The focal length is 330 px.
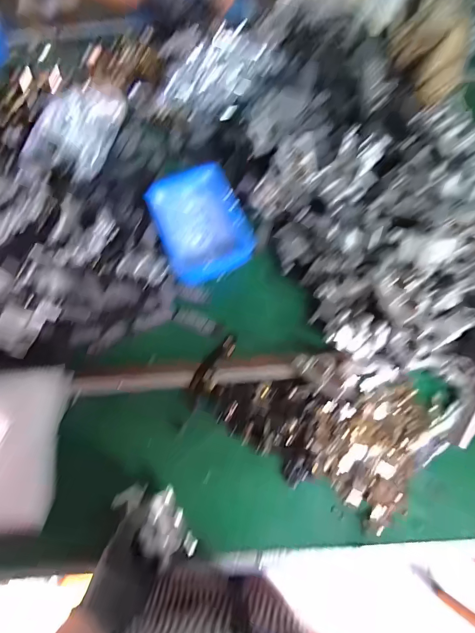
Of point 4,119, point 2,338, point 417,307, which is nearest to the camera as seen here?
point 417,307

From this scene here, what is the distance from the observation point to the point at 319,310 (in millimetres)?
587

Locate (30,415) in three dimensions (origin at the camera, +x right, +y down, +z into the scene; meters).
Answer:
(-0.322, 0.153, 0.517)

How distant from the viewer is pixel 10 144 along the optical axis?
0.675 metres

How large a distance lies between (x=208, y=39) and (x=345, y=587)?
5.491ft

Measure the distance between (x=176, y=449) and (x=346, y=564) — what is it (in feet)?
3.409

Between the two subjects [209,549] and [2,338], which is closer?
[209,549]

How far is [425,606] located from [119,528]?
3.602 ft

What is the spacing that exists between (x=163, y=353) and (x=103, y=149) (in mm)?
454

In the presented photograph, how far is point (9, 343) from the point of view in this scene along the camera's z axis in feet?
1.766

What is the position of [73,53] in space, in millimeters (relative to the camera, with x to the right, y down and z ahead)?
(-408, -655, 825)

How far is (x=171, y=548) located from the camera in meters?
0.448

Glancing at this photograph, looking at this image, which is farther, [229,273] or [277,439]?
[229,273]

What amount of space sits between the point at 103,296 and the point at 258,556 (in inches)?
19.23

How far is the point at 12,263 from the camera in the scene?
534mm

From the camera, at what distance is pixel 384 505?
1.613 feet

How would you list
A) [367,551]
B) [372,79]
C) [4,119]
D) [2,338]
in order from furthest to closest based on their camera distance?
[367,551]
[4,119]
[372,79]
[2,338]

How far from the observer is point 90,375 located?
0.566 m

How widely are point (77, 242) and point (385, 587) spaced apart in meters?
1.361

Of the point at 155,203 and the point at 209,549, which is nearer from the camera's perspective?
the point at 209,549

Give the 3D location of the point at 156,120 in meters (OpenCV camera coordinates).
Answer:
(-0.187, -0.449, 0.763)

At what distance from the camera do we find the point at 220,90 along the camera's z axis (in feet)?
2.464

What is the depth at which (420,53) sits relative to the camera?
656mm
